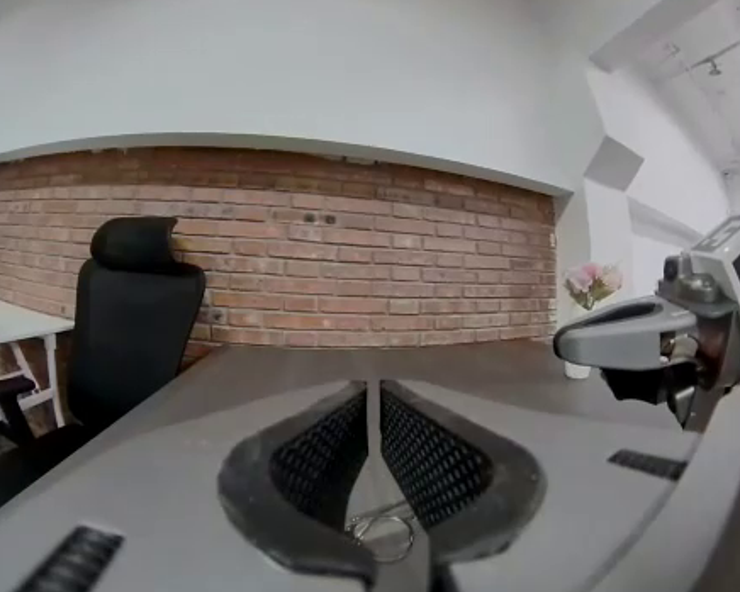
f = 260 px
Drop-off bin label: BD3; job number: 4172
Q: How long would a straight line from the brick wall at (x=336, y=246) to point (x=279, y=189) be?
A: 296 millimetres
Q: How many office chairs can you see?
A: Just one chair
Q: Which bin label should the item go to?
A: It should go to bin BD3.
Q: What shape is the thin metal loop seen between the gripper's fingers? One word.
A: Round
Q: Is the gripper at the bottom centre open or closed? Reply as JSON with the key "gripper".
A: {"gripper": "closed"}
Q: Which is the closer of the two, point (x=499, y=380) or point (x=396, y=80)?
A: Point (x=499, y=380)
